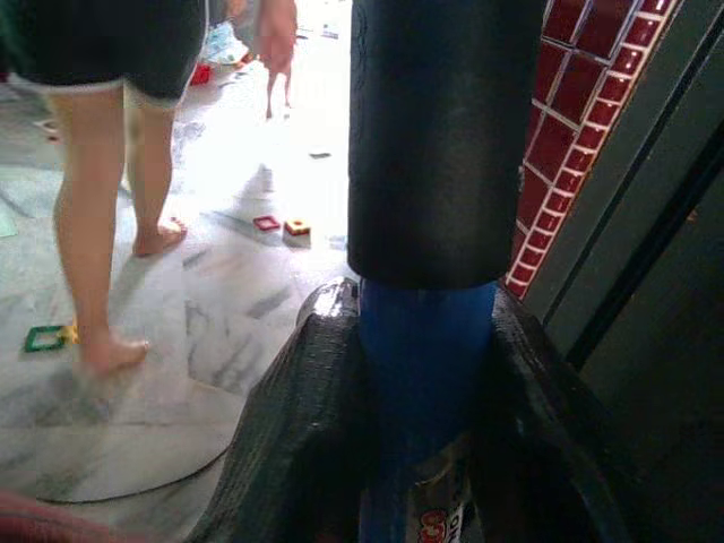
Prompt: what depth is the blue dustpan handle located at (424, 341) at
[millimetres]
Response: The camera sees the blue dustpan handle located at (424, 341) at a depth of 64 millimetres.

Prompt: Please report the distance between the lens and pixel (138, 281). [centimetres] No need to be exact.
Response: Looking through the camera, pixel (138, 281) is about 122 centimetres away.

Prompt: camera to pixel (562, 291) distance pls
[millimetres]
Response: The camera is separated from pixel (562, 291) by 471 millimetres.

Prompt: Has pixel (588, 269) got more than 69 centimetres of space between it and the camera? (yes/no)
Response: no

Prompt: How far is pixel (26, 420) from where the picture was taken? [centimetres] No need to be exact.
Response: From the lens, pixel (26, 420) is about 88 centimetres away.

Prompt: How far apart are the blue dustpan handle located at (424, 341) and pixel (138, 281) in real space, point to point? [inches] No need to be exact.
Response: The blue dustpan handle located at (424, 341) and pixel (138, 281) sit about 52 inches from each other.

